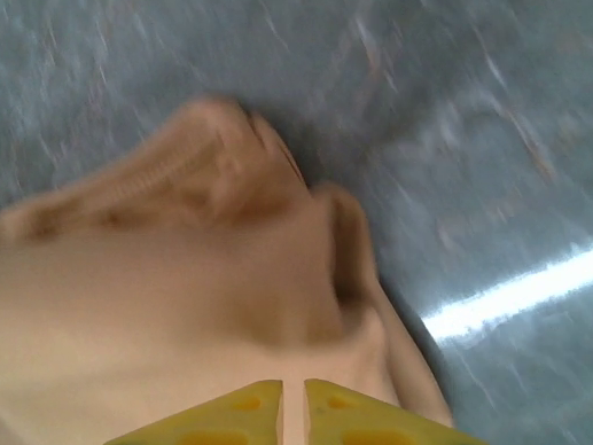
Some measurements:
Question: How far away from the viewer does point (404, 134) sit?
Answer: 11.5 cm

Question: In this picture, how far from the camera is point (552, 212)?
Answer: 11.2 cm

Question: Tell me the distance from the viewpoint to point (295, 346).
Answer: 13.3 cm

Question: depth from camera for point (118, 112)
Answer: 14.0 cm

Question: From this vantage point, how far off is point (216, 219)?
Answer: 13.8 cm

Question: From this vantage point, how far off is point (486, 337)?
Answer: 13.3 cm

